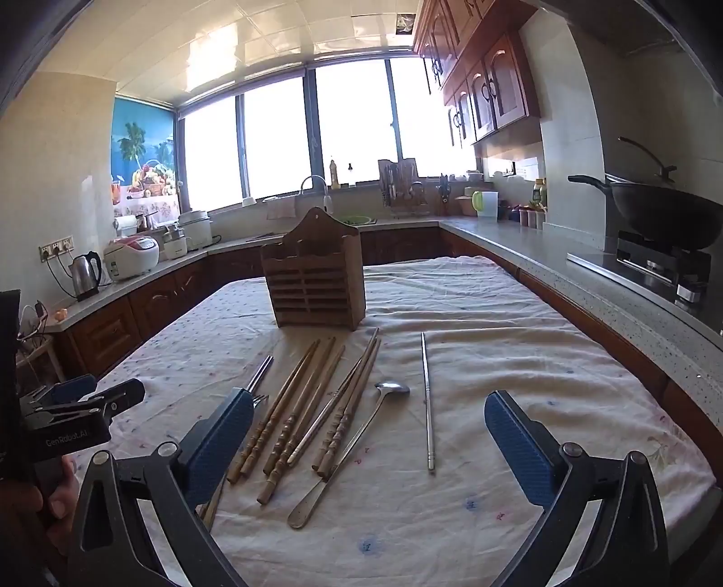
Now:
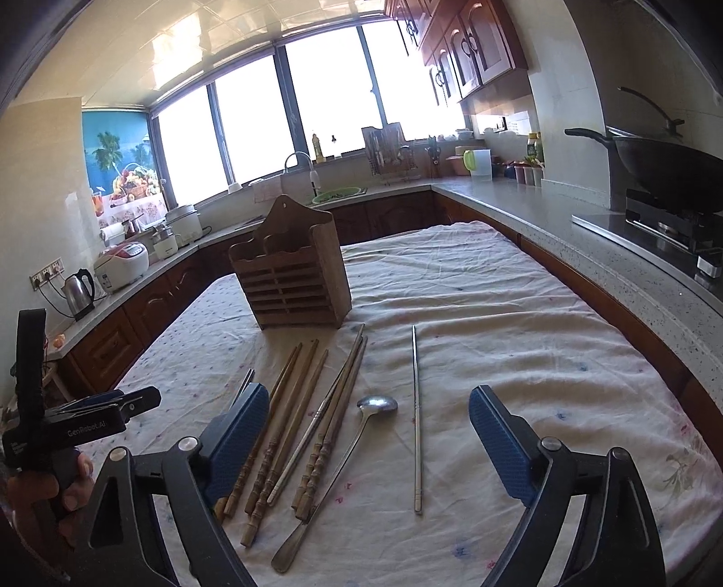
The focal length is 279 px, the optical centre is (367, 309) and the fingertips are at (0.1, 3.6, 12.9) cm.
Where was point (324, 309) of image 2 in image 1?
[343, 311]
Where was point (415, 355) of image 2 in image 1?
[424, 354]
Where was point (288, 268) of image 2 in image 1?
[316, 271]
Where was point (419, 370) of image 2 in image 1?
[428, 365]
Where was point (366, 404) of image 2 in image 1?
[382, 386]
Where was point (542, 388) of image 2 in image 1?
[534, 382]
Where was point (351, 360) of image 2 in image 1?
[367, 354]
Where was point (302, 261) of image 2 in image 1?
[331, 265]
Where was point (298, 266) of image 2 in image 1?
[326, 269]
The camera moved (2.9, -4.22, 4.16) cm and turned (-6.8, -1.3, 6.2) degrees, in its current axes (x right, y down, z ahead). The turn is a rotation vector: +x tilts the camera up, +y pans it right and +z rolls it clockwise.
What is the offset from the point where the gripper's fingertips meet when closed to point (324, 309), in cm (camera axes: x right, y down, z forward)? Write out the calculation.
Match in image 1: (343, 311)
Lens distortion: small
With the camera's turn undone = (343, 311) rotated by (6.8, 1.3, -6.2) degrees = (348, 280)
Parallax in y = 280 - 309 = -29 px
Pixels from centre = 280 - 309 = -29 px
Depth = (focal length * move down - pixels from centre * move ahead) / parallax = (279 * (-4.22) - (-29) * 4.16) / (-29) = (-1177.38 - (-120.64)) / (-29) = -1056.74 / (-29) = 36.4 cm
Right of the camera = (x - centre x) * depth / focal length = (324 - 367) * 36.4 / 279 = -5.6 cm
Down from the camera = (y - centre y) * depth / focal length = (309 - 309) * 36.4 / 279 = 0.0 cm
From the fingertips = (right, down, depth) - fingertips = (-5.6, 0.0, 36.4) - (0.1, 3.6, 12.9) = (-5.7, -3.6, 23.5) cm
Would closing now pinch that exact spot? no
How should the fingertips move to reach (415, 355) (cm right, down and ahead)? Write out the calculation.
Match in image 1: (424, 354)
Lens distortion: small
With the camera's turn undone = (424, 354) rotated by (6.8, 1.3, -6.2) degrees = (433, 314)
Parallax in y = 314 - 355 = -41 px
Pixels from centre = 314 - 309 = 5 px
Depth = (focal length * move down - pixels from centre * move ahead) / parallax = (279 * (-4.22) - 5 * 4.16) / (-41) = (-1177.38 - 20.8) / (-41) = -1198.18 / (-41) = 29.2 cm
Right of the camera ≈ 5.2 cm
Down from the camera ≈ 4.9 cm
From the fingertips = (right, down, depth) - fingertips = (5.2, 4.9, 29.2) - (0.1, 3.6, 12.9) = (5.1, 1.3, 16.3) cm
Would closing now pinch that exact spot? no
